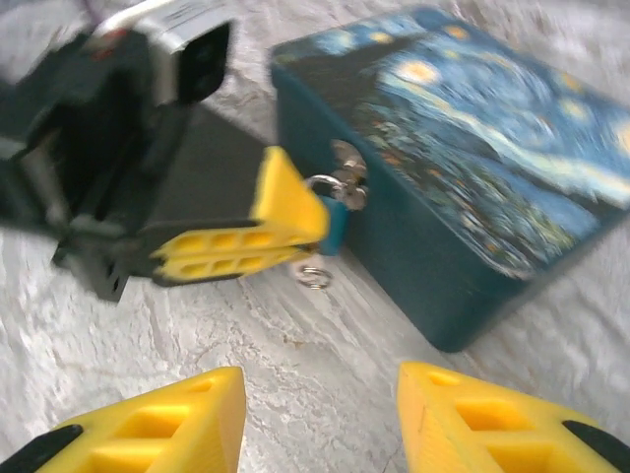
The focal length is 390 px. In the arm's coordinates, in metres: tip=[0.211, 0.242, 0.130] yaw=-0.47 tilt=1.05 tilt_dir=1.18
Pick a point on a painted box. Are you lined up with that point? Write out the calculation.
Painted box: pixel (472, 148)
Spot straight below the gripper: (352, 440)
Gap right in the image ~ 0.067 m
Gap up in the image ~ 0.105 m
Image right, in the arm's axes = (cos(yaw), sin(yaw)) = (cos(-0.47), sin(-0.47)) = (0.892, -0.453)
Image up, in the arm's axes = (-sin(yaw), cos(yaw)) = (0.453, 0.892)
Move = gap right * image right + gap up * image up = 0.067 * (0.892, -0.453) + 0.105 * (0.453, 0.892) = (0.107, 0.063) m
Target = tip + move = (0.211, 0.242) + (0.107, 0.063) = (0.318, 0.305) m
Length of the move = sqrt(0.107**2 + 0.063**2) = 0.124 m
Lined up (within 0.02 m)? 0.124 >= 0.02, so no
